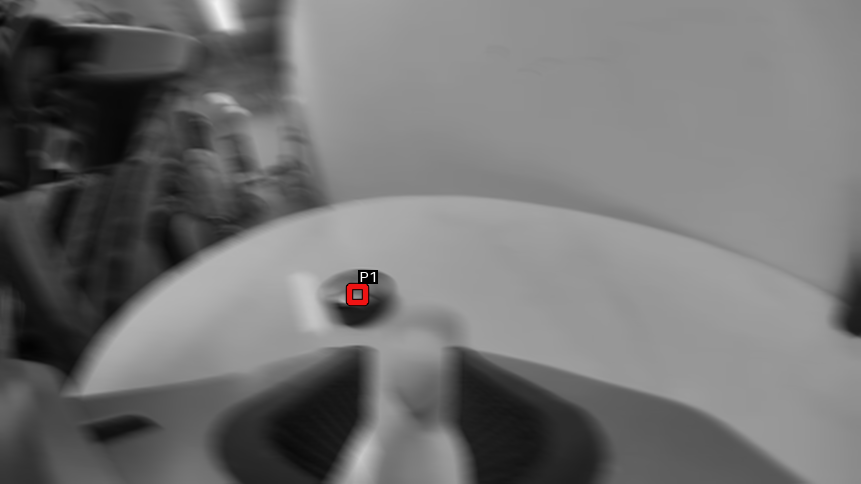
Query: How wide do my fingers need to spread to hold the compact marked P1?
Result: 4.4 cm
